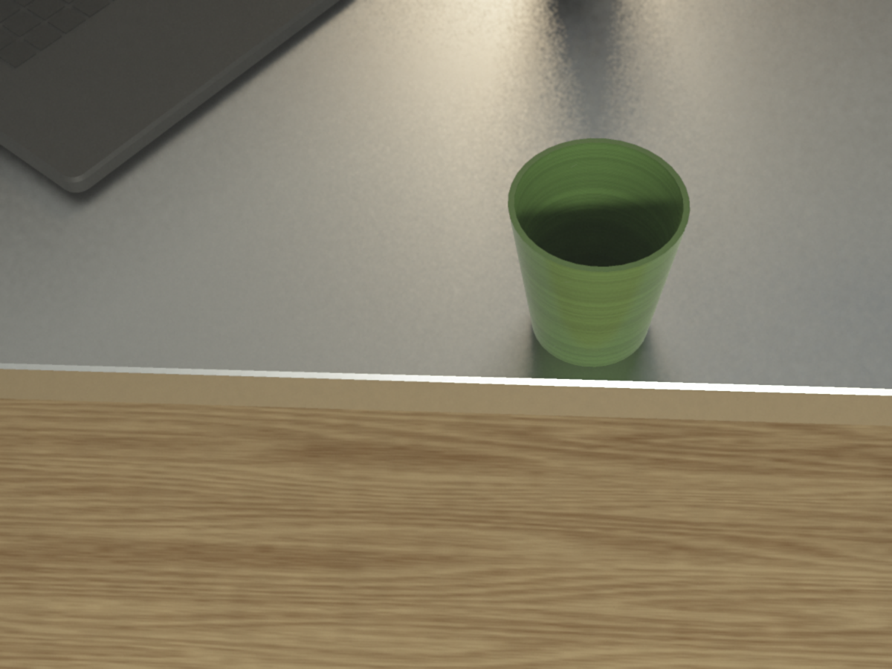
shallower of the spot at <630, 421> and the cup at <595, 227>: The cup at <595, 227>.
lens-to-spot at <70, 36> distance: 3.0 ft.
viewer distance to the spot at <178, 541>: 5.7 ft.
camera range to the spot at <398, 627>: 5.5 ft.
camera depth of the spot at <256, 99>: 3.0 ft.
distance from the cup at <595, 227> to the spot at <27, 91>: 1.1 ft.
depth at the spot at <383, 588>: 5.6 ft.
